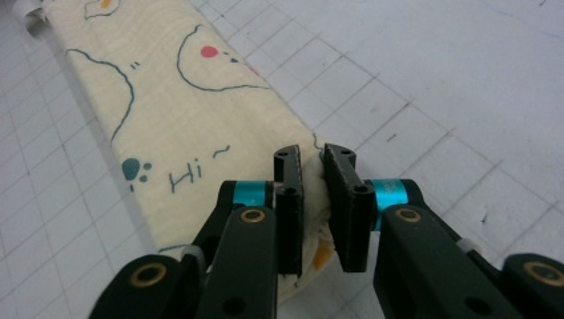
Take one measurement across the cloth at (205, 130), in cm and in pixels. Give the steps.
Real span ≈ 7.3 cm
Endpoints: (122, 170), (277, 96)
Apparent span = √((277 - 122)² + (170 - 96)²) = 172 px
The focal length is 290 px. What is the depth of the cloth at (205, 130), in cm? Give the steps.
Depth = focal length · real span / apparent span = 290 · 7.3 / 172 = 12.3 cm
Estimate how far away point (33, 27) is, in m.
0.221
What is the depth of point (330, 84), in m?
0.133
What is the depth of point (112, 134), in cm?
13.5
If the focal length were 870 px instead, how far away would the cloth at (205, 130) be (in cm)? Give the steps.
Depth = focal length · real span / apparent span = 870 · 7.3 / 172 = 36.9 cm
